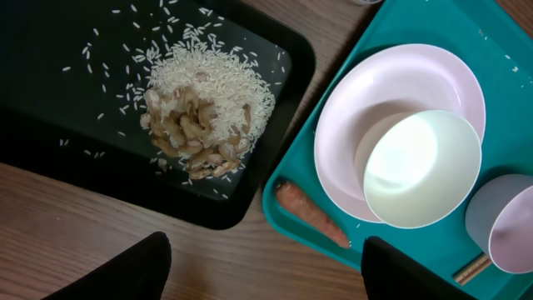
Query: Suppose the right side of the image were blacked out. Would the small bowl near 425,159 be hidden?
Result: Yes.
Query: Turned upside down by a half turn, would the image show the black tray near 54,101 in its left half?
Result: No.
